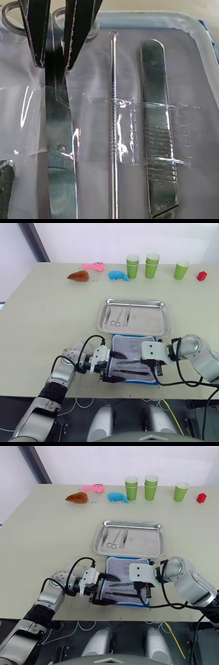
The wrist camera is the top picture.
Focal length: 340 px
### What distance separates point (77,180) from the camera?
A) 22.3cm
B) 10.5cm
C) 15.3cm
B) 10.5cm

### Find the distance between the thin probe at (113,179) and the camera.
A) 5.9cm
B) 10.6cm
B) 10.6cm

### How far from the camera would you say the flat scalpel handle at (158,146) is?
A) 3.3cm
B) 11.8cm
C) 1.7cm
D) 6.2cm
B) 11.8cm

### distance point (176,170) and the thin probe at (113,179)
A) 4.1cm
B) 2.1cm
B) 2.1cm

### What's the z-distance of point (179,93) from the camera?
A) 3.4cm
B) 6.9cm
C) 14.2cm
C) 14.2cm

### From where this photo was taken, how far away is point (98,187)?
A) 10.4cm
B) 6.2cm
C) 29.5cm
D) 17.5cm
A) 10.4cm

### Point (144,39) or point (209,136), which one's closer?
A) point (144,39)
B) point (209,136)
B) point (209,136)

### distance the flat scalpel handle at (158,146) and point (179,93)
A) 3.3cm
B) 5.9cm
A) 3.3cm

